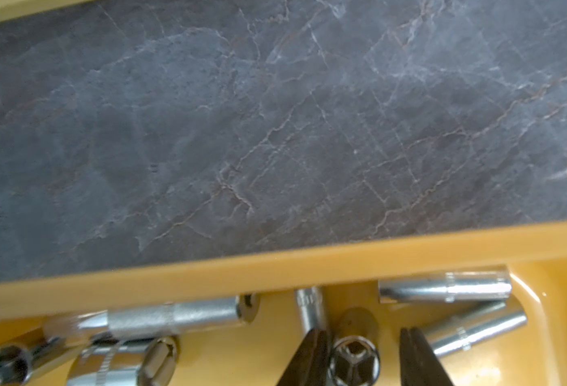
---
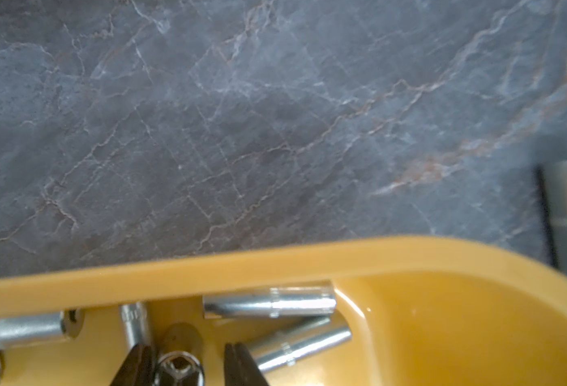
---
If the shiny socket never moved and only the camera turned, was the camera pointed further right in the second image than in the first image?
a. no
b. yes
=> b. yes
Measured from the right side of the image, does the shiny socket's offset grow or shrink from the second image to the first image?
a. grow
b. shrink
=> b. shrink
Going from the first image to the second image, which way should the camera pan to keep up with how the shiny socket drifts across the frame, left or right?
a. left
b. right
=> a. left
